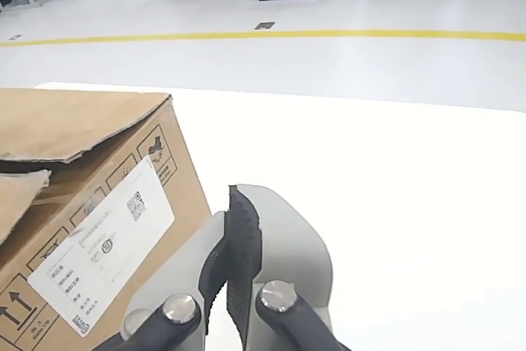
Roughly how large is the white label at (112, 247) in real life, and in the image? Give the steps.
Actual span ≈ 12.7 cm
Edge pixels: (54, 309), (164, 193)
Apparent span = √((164 - 54)² + (309 - 193)²) = 160 px
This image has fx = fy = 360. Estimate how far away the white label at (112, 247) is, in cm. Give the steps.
Distance = focal length × actual span / apparent span = 360 × 12.7 / 160 = 28.6 cm
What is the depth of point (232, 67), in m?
2.035
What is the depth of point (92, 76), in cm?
233.9
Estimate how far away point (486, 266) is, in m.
0.311
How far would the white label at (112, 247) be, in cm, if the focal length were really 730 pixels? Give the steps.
Distance = focal length × actual span / apparent span = 730 × 12.7 / 160 = 57.9 cm
